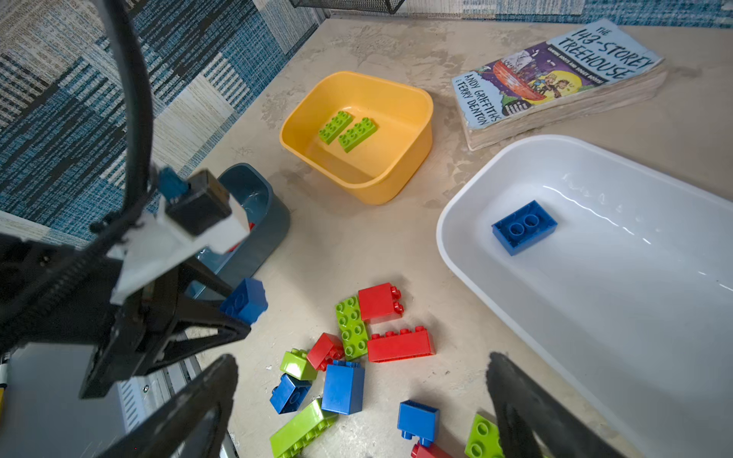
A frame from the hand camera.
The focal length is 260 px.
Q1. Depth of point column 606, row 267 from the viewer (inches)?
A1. 9.7in

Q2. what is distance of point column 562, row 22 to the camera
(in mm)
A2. 415mm

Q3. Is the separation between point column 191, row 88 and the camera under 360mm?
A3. No

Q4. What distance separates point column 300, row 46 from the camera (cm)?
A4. 77.2cm

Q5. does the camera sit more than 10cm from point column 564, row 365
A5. Yes

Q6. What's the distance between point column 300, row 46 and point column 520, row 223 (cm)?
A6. 78.7cm

